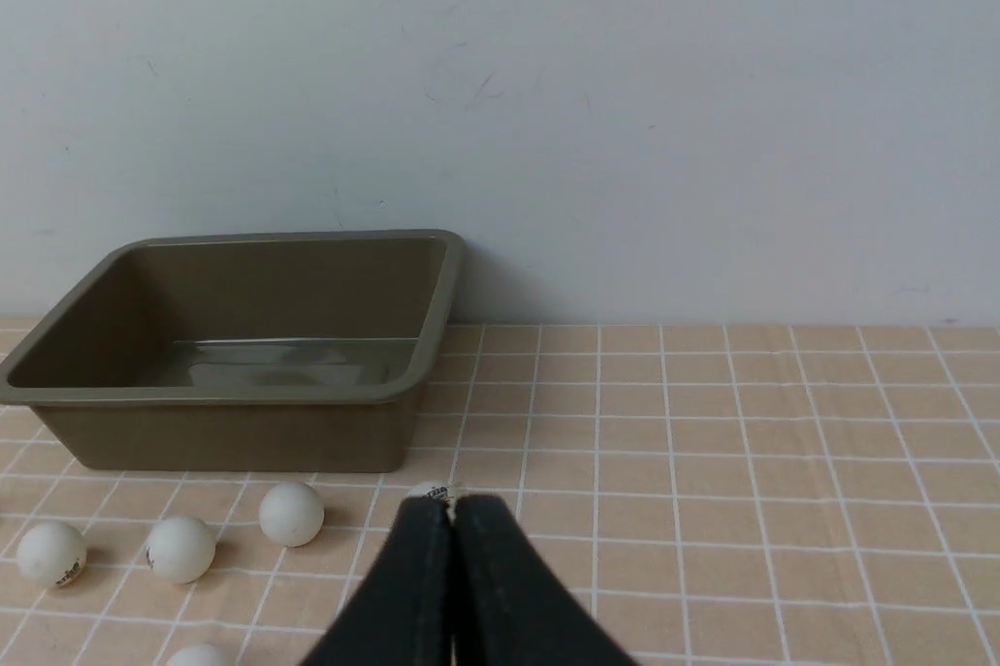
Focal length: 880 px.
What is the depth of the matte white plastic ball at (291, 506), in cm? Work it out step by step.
True size ≈ 3.8 cm
Edge pixels: (291, 482), (291, 546)
Size in the image = 546 - 482 = 64 px
Distance = focal length * true size / size in the image = 880 * 3.8 / 64 = 52.2 cm
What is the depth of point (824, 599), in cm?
46.9
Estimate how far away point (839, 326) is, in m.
0.68
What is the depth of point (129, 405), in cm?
56.3
